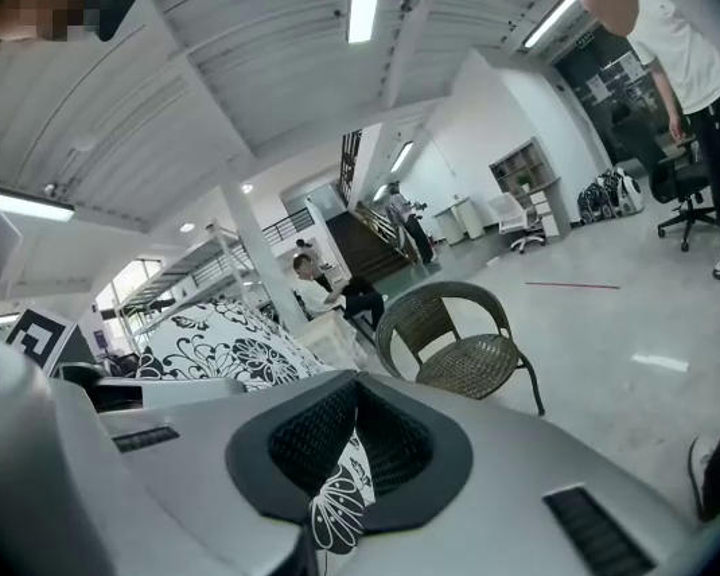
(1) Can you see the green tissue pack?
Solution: no
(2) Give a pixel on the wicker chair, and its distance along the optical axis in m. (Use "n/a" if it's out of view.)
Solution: (467, 353), 0.8 m
